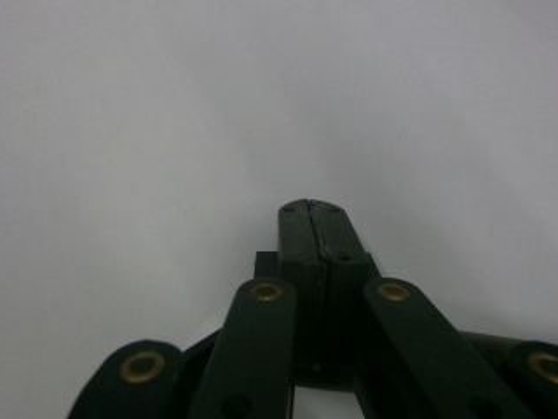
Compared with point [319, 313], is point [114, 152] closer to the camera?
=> no
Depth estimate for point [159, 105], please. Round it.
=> Looks like 13 centimeters.
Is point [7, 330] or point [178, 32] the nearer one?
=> point [7, 330]
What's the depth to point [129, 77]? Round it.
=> Close to 13 centimeters.
